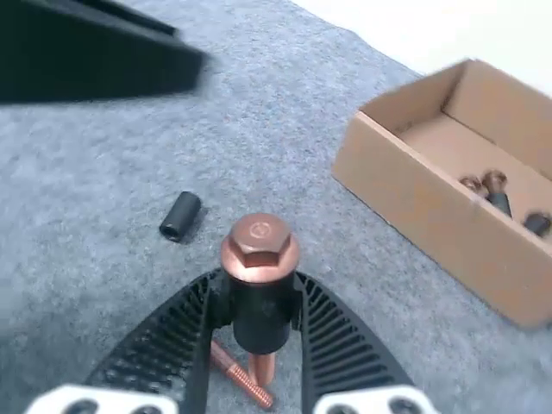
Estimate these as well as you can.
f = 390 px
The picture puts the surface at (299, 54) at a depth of 0.464 m.
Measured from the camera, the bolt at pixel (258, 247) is 0.106 m away.
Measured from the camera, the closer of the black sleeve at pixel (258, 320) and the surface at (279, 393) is the black sleeve at pixel (258, 320).
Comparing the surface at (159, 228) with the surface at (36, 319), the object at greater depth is the surface at (159, 228).
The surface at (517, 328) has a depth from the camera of 0.270 m.
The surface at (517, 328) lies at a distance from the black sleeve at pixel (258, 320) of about 0.231 m.
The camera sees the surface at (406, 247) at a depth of 0.302 m.
